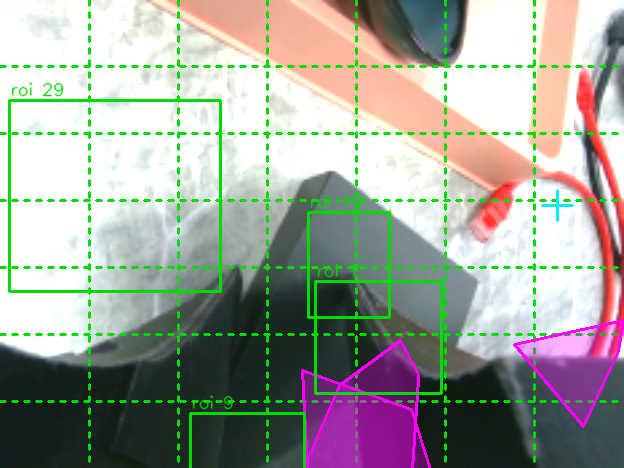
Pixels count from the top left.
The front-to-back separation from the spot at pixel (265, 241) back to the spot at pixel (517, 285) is 8.3 cm.
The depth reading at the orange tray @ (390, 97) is 17.2 cm.
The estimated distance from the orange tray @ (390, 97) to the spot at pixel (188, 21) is 9.0 cm.
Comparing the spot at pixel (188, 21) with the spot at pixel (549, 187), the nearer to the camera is the spot at pixel (188, 21).
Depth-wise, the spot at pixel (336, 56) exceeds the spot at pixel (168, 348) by 7.6 cm.
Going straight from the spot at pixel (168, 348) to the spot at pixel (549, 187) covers 28.1 cm.
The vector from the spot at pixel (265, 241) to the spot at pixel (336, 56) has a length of 8.1 cm.
